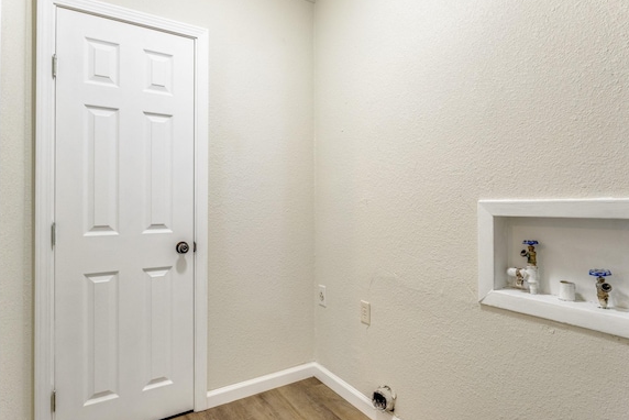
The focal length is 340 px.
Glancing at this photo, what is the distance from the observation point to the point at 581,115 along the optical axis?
1.02 m

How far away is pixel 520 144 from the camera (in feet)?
3.81

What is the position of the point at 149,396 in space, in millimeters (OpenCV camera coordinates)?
(-823, 926, 1633)

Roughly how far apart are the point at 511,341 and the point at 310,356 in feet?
4.27

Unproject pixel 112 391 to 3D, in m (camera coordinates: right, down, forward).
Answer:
(-0.96, 0.86, 1.56)

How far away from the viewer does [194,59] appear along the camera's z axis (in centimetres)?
177

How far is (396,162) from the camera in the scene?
1.62 m

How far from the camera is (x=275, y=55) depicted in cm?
205

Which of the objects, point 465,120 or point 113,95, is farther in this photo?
point 113,95

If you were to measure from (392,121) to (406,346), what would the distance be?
1058 millimetres

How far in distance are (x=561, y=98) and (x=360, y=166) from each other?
0.93 m

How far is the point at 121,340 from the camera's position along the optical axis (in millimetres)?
1576

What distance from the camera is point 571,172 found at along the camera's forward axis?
3.43 ft

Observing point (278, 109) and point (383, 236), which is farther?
point (278, 109)

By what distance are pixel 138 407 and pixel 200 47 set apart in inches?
72.6

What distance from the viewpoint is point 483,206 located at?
1257 millimetres

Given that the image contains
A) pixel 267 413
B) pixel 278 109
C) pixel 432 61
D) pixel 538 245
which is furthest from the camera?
pixel 278 109

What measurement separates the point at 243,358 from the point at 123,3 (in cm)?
192

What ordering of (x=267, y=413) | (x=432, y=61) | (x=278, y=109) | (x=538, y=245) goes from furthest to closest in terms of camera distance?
(x=278, y=109) > (x=267, y=413) > (x=432, y=61) > (x=538, y=245)

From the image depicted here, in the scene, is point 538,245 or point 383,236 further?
point 383,236

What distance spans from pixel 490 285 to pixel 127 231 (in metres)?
1.59

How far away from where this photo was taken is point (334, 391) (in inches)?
76.7

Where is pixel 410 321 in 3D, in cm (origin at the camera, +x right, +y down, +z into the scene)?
(44, 51, 154)
